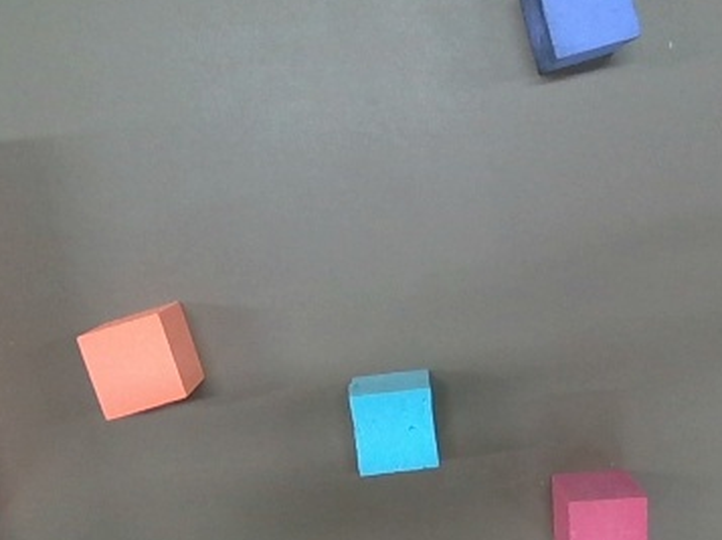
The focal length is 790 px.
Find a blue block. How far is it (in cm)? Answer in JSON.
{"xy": [393, 421], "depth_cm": 55.1}
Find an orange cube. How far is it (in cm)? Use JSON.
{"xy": [136, 358], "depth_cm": 53.8}
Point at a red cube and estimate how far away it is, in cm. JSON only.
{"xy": [599, 518], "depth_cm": 57.5}
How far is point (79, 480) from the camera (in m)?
0.61
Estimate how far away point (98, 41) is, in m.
0.56
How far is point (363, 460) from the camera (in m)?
0.56
